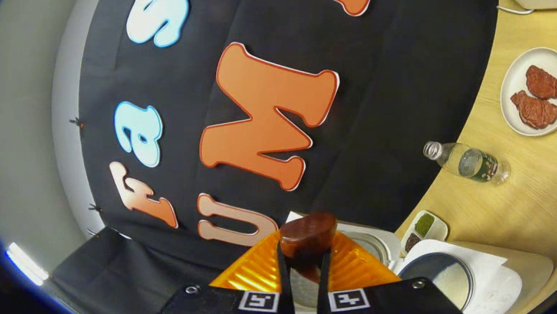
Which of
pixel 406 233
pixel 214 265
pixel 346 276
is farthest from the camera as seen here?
pixel 214 265

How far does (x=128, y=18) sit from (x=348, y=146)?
78.8cm

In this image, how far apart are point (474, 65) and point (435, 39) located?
0.504 ft

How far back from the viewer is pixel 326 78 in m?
0.492

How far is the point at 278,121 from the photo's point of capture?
54.8 cm

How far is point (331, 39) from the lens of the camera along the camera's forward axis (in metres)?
0.452

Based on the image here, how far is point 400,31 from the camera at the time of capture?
0.415 meters

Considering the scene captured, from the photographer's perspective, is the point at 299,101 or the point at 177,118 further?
the point at 177,118

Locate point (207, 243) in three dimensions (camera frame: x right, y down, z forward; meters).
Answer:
(-0.302, 0.420, 0.886)

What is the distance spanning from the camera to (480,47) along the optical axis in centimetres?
37.4

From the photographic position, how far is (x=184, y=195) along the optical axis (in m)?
0.721

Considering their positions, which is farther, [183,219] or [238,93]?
[183,219]

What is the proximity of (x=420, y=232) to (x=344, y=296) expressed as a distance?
1.998 feet

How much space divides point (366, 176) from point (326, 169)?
11.7 cm

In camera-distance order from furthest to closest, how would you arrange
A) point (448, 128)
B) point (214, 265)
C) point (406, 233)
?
point (214, 265)
point (406, 233)
point (448, 128)

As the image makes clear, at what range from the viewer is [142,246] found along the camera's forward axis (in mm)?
934

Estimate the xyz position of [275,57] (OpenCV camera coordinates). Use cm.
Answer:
(-0.9, -25.7, 48.2)

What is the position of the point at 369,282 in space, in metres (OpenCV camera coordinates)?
(0.037, 0.065, 0.082)

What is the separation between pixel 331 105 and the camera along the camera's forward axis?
523 millimetres

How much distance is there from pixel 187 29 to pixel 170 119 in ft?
0.924

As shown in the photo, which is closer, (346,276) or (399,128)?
(346,276)

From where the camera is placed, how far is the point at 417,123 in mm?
513

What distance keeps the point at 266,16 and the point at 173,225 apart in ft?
2.860
